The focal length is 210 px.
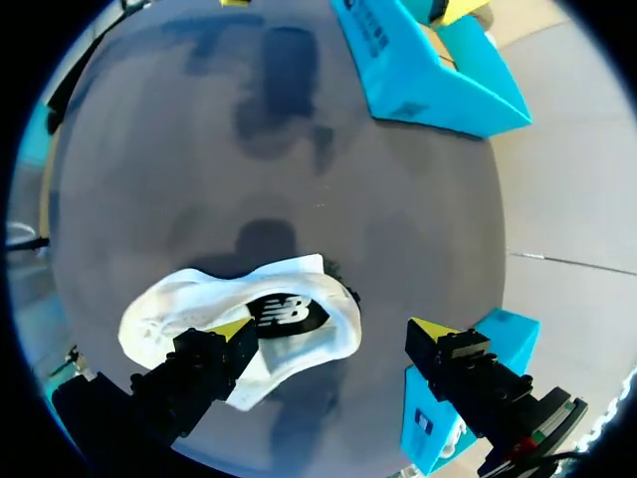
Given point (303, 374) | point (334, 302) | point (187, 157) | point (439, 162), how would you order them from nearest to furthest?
point (334, 302) → point (187, 157) → point (303, 374) → point (439, 162)

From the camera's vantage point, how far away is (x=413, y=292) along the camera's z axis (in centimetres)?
29.5

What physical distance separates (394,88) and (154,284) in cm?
37.9

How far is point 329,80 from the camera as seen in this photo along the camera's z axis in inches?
9.16

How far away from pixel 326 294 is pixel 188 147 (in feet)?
0.763

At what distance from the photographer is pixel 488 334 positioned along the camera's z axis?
1.031ft

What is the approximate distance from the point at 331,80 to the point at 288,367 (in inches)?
14.00

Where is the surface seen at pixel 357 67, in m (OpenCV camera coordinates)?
(0.039, -0.277, 0.238)

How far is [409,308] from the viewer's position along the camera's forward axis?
29.5cm

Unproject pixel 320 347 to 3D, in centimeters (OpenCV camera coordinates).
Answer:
(-1.0, 9.0, 17.0)

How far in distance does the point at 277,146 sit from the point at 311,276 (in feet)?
0.515

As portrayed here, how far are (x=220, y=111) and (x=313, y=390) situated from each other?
0.408 m

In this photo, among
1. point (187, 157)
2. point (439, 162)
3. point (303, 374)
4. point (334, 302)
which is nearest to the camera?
point (334, 302)

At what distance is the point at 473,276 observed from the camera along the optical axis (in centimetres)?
34.0

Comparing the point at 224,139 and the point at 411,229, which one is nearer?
the point at 224,139

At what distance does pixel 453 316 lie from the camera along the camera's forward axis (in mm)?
331

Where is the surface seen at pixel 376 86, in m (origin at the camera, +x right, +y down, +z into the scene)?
(0.059, -0.214, 0.219)

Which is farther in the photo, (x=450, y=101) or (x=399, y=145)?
(x=399, y=145)

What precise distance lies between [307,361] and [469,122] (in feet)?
1.369

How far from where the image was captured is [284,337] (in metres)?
0.197

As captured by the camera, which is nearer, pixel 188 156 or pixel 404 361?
pixel 188 156

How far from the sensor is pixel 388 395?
304mm

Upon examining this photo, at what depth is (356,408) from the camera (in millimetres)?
286
